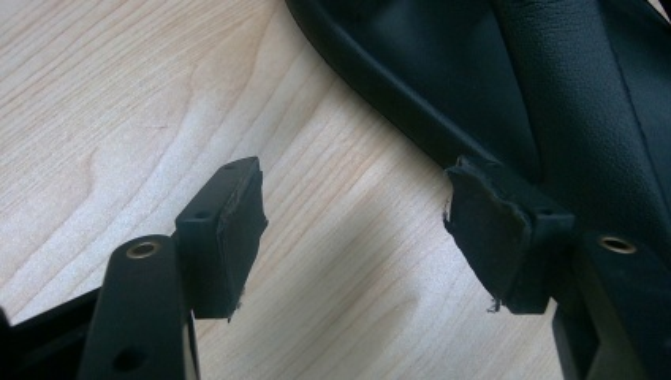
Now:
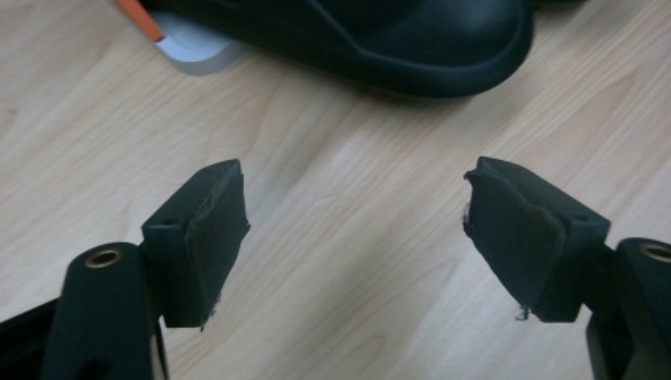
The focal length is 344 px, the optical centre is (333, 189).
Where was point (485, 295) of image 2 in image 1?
hidden
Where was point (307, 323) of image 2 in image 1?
[328, 288]
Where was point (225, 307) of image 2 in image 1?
hidden
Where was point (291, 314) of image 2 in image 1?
[309, 279]
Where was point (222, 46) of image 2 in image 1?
out of view
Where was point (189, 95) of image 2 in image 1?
[161, 16]
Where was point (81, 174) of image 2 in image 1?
[22, 115]
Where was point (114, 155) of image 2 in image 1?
[67, 91]
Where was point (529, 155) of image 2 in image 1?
hidden
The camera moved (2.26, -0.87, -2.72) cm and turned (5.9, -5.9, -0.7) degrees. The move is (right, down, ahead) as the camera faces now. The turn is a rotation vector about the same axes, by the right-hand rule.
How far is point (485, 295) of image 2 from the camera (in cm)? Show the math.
Match in image 1: hidden, so can't triangulate
Depth by eye ≈ 15.4 cm
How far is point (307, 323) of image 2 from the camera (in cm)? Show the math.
Match in image 1: (328, 288)
Lens distortion: small
Corrected for the turn = (328, 288) rotated by (-5.9, 5.9, 0.7) degrees = (363, 328)
Disparity in x = 363 - 307 = 56 px
Pixels from centre = 363 - 333 = 30 px
Depth = (focal length · move right - pixels from centre · move ahead) / disparity = (344 · 2.26 - 30 · (-2.72)) / 56 = (777.44 - (-81.6)) / 56 = 859.04 / 56 = 15.3 cm
